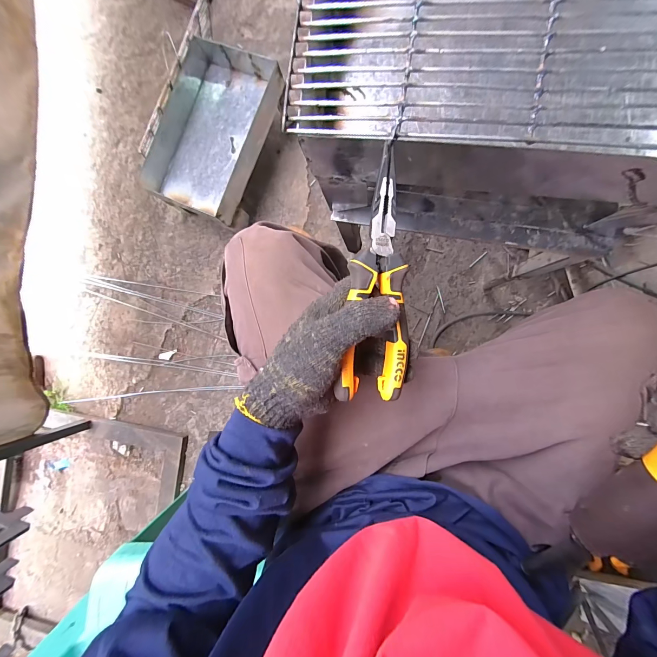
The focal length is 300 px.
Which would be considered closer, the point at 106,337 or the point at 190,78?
the point at 190,78

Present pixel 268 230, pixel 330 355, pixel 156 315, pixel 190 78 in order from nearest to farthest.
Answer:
pixel 330 355
pixel 268 230
pixel 190 78
pixel 156 315

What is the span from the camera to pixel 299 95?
0.256m

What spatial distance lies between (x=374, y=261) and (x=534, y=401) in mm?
276

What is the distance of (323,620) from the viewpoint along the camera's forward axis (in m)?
0.191

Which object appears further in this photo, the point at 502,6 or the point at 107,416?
the point at 107,416

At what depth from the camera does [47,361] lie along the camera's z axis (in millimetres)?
931

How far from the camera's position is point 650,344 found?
1.225 ft

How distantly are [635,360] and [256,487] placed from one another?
0.458 meters

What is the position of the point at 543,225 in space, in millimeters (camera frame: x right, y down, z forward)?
(268, -129, 380)

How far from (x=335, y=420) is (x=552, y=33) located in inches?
14.80

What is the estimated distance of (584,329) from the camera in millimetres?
371

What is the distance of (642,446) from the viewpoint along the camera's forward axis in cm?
24.3

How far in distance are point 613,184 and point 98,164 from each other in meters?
1.211

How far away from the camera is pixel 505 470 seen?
1.256 feet

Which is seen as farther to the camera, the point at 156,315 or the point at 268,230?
the point at 156,315

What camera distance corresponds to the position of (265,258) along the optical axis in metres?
0.325

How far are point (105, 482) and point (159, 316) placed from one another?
527 mm

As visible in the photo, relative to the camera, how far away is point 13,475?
953 millimetres

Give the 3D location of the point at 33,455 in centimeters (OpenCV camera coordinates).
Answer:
(-92.6, 40.0, 95.6)

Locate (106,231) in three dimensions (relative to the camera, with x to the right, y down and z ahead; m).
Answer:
(-0.674, -0.295, 0.926)

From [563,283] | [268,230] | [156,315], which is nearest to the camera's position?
[268,230]

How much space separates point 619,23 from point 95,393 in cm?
122.5
